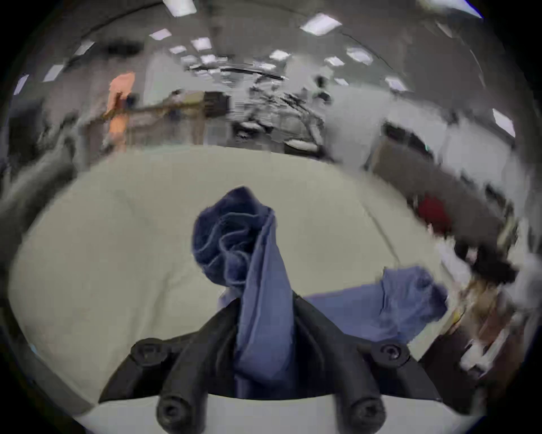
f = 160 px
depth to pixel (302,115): 7.1 ft.
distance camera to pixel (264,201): 1.5 ft.
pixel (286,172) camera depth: 2.3 ft.
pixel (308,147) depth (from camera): 7.6 ft.
